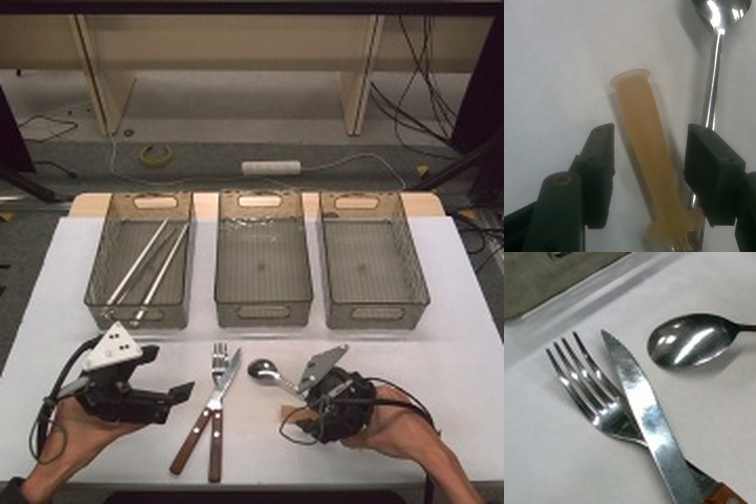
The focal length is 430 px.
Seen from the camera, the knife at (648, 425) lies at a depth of 21.2 cm.
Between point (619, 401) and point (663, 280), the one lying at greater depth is point (663, 280).
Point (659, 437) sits 20.8 cm from the camera.
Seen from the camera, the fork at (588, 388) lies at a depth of 22.5 cm.
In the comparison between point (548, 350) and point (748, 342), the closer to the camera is point (548, 350).
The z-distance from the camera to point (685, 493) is 19.2 cm.
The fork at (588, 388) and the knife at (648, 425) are 3.8 cm apart.
